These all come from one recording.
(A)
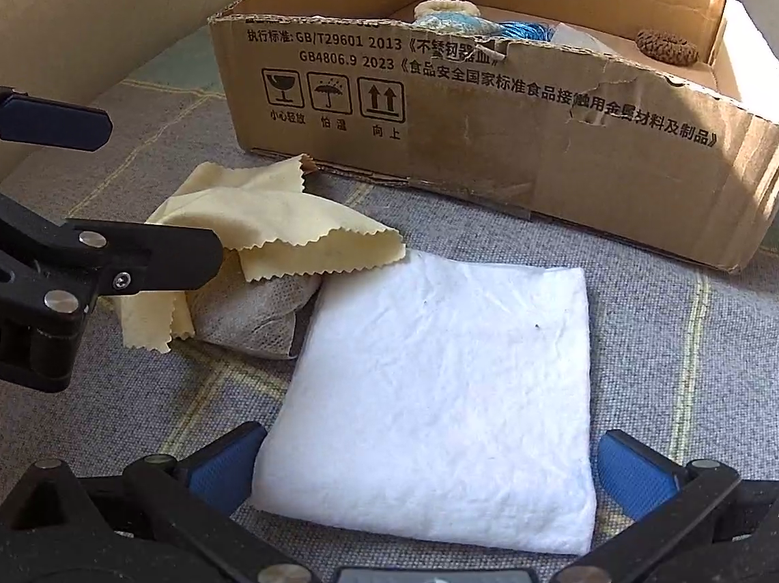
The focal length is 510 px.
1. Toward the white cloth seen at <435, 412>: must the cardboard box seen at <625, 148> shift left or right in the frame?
left
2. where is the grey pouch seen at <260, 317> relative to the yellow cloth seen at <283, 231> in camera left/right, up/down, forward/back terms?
left 0.6 centimetres, down 2.9 centimetres, back 0.5 centimetres
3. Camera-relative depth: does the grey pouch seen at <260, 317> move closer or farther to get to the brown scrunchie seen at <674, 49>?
farther
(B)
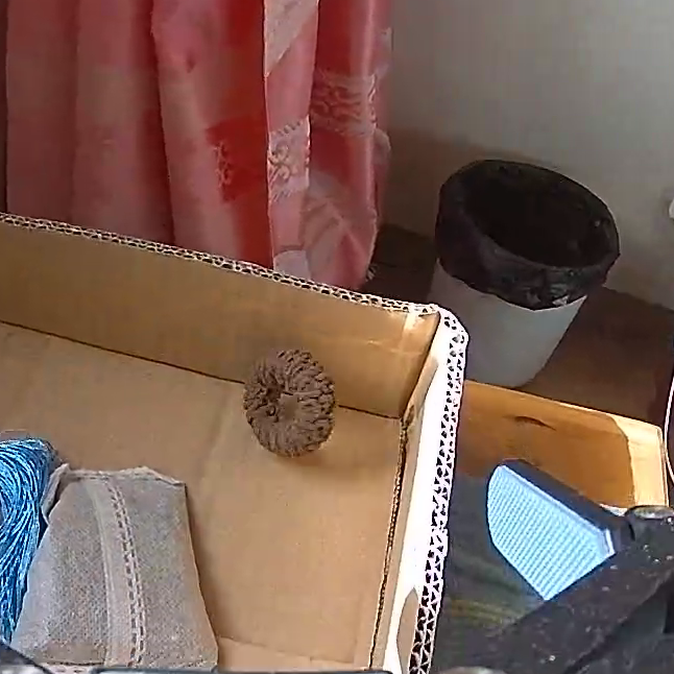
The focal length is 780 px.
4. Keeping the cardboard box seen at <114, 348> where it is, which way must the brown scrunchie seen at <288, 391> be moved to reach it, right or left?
left
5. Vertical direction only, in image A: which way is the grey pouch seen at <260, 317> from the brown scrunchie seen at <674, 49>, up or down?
down
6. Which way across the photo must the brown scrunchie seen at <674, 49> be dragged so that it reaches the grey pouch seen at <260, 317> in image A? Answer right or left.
left
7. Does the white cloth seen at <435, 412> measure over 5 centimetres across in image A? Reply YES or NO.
YES
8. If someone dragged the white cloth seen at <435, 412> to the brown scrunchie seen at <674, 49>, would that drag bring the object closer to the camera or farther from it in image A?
farther
